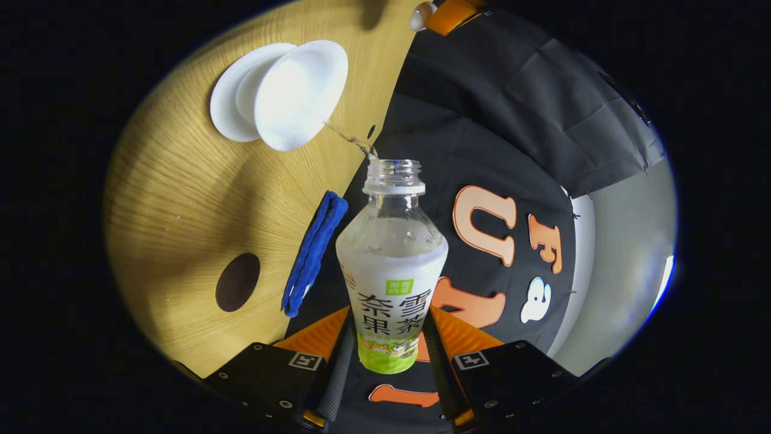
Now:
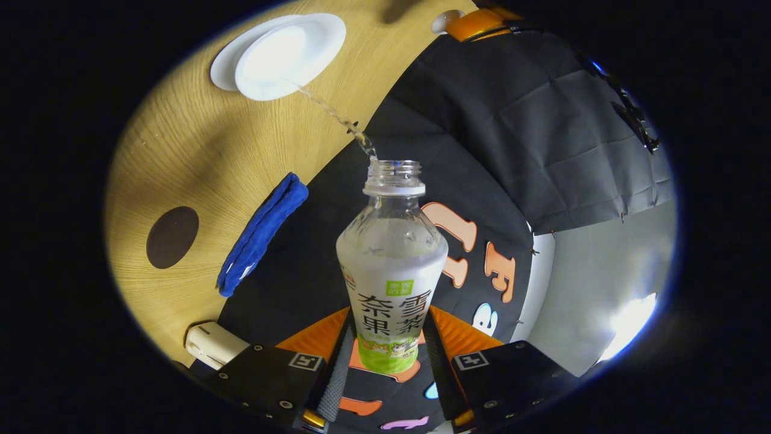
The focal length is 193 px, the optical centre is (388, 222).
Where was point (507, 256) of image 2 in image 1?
[550, 225]
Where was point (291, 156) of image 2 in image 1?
[324, 176]
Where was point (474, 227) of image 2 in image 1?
[512, 202]
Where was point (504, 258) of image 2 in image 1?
[547, 228]
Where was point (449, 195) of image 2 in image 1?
[481, 175]
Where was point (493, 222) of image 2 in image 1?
[530, 193]
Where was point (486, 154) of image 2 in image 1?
[506, 128]
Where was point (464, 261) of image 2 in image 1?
[509, 239]
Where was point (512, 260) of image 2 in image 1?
[555, 229]
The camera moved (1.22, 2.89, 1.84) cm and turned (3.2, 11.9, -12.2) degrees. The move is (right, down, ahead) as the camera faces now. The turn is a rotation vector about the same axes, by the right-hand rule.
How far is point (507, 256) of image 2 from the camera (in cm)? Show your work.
Same point in image 1: (550, 225)
Lens distortion: too large to triangulate
Depth ≈ 92.1 cm
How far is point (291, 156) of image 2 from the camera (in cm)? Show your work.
Same point in image 1: (324, 176)
Lens distortion: too large to triangulate
Depth ≈ 33.0 cm
